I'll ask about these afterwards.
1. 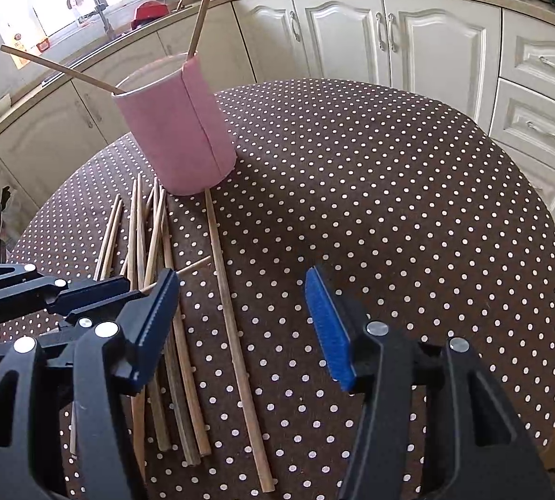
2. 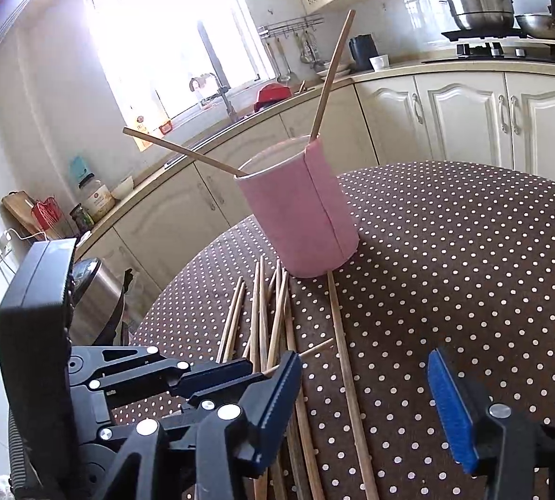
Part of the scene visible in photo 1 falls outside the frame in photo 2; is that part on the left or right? right
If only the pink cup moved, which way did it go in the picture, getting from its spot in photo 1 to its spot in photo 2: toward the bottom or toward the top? toward the bottom
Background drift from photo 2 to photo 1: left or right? left
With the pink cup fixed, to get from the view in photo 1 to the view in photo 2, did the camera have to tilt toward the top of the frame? yes
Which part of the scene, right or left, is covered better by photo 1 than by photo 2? right
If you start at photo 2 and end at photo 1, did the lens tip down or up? down
